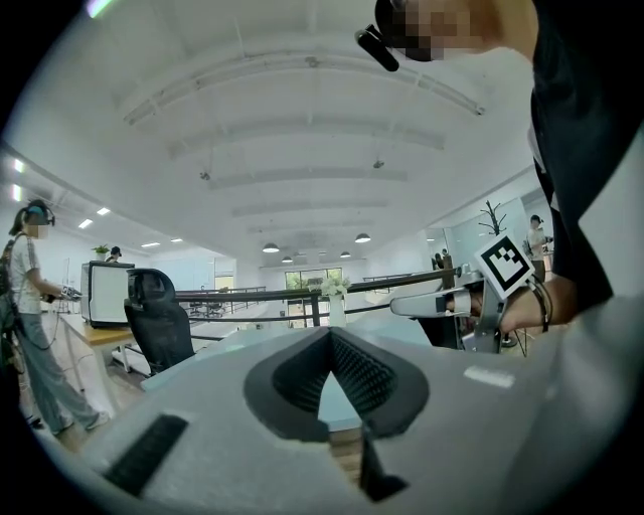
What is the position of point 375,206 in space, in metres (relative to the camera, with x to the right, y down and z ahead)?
(1.763, -1.723, 5.149)

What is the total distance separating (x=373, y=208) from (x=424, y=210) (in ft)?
6.244

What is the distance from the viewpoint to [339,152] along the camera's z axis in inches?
116.94

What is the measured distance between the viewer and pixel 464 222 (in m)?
3.786

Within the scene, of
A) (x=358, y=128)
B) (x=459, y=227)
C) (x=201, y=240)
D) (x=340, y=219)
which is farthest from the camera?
(x=340, y=219)

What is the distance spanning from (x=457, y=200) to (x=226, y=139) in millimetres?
4666

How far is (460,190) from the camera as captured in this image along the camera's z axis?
240.1 cm

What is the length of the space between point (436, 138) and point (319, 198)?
351.7cm

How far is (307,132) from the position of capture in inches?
87.28

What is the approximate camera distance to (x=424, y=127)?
6.871ft

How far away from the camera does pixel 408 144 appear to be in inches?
102.90

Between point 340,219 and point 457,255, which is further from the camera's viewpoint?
point 340,219

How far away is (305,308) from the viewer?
7.884 meters

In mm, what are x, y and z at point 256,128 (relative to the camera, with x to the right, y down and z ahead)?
(-1215, -2204, 2054)

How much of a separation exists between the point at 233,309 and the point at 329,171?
5339 millimetres

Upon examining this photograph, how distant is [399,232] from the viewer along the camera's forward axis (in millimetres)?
4799

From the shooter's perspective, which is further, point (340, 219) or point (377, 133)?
point (340, 219)
